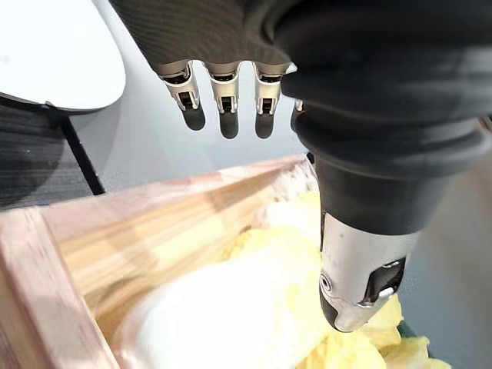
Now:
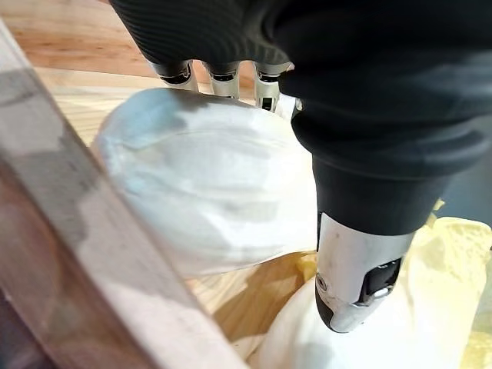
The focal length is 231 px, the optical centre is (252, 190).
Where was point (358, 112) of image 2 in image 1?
on the gripper
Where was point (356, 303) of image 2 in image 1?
on the gripper
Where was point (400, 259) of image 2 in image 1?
on the gripper
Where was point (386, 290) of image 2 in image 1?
on the gripper
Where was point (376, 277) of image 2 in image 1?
on the gripper
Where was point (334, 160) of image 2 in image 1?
on the gripper
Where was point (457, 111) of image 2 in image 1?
on the gripper
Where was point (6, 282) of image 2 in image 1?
out of view
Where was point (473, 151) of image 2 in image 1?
on the gripper
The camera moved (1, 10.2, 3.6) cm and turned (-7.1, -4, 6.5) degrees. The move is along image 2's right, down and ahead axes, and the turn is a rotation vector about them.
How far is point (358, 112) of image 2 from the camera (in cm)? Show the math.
Same point in image 1: it moves with the camera, so can't triangulate
Depth by eye: about 4.8 cm
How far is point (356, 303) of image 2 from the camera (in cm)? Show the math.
Same point in image 1: it moves with the camera, so can't triangulate
Depth by eye: about 7.8 cm
